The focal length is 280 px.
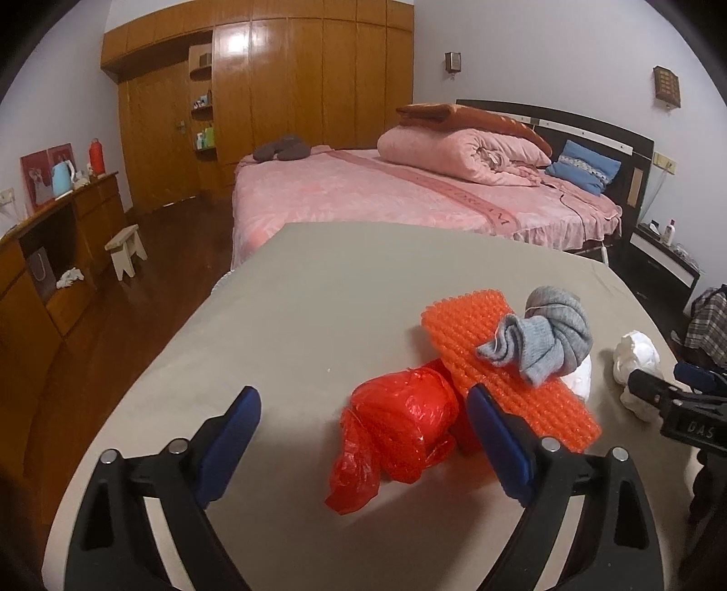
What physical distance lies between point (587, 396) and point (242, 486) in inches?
8.38

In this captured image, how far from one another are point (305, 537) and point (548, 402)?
0.137 m

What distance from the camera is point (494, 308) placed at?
0.173 meters

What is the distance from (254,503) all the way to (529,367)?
155mm

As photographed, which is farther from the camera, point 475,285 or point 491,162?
point 491,162

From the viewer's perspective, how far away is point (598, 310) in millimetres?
241

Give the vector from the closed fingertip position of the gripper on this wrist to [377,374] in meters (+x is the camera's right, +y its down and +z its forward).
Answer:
(0.010, 0.009, 0.053)

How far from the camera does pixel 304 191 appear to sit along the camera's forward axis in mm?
757

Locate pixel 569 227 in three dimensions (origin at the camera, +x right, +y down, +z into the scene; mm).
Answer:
(782, -316, 814)

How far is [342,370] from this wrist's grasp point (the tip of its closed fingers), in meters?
0.058

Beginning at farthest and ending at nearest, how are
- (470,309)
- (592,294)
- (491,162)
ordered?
1. (491,162)
2. (592,294)
3. (470,309)

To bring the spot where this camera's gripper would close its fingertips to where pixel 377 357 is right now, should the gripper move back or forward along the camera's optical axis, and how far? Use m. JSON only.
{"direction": "forward", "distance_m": 0.065}

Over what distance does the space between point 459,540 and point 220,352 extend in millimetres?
203

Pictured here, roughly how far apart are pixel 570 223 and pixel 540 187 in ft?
1.236

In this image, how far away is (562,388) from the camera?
0.117 m

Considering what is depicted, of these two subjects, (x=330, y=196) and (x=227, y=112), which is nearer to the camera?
(x=330, y=196)

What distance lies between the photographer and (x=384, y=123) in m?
2.745

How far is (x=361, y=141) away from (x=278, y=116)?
3.303 ft

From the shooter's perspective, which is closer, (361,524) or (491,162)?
(361,524)

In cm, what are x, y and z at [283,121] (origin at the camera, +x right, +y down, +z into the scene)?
(-82.9, -196.0, 232.0)

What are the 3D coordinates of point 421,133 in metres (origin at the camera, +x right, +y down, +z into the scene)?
(0.246, -0.752, 0.997)

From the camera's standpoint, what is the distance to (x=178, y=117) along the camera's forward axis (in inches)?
81.09

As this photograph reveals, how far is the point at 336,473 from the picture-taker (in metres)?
0.101

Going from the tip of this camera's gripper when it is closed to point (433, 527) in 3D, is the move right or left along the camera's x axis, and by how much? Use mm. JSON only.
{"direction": "right", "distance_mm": 35}

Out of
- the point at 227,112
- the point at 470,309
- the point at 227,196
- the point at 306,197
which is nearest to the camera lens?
the point at 470,309

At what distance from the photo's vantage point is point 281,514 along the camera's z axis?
0.107 meters

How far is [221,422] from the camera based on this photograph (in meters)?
0.081
